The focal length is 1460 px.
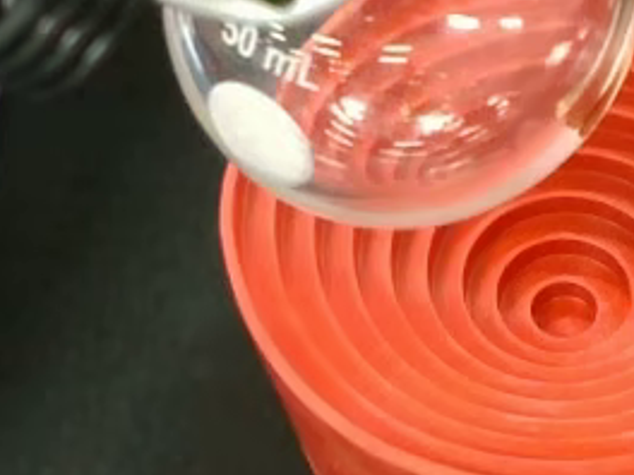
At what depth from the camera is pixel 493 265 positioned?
23.2 centimetres

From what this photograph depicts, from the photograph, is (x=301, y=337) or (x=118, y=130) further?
(x=118, y=130)

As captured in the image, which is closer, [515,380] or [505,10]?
[505,10]

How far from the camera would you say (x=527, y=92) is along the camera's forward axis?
0.158 meters

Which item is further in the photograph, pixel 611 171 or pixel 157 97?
pixel 157 97

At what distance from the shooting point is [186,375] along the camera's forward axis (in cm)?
24.8

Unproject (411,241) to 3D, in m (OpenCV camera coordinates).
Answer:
(0.014, 0.001, 0.223)

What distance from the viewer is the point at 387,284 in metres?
0.215

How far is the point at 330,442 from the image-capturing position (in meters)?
0.198

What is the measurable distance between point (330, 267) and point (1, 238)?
0.083 metres

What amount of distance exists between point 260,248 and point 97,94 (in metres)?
0.087

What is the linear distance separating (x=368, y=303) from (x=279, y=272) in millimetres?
14

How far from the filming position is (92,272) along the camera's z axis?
0.262 m

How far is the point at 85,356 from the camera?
0.830 feet

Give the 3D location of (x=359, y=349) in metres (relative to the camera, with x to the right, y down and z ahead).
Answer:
(0.006, 0.015, 0.203)

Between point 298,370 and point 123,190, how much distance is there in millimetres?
85

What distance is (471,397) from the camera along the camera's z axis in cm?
20.2

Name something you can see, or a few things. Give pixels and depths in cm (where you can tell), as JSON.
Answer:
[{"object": "flask", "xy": [416, 46]}, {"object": "red stand", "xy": [582, 339], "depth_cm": 22.4}]
